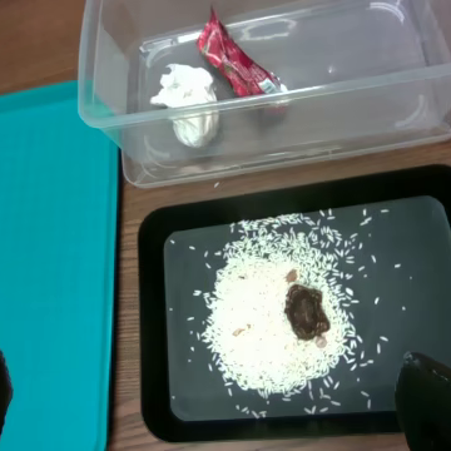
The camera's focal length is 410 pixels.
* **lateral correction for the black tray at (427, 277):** Right
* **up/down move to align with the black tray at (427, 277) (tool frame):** 103 mm down
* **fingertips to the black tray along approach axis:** 208 mm
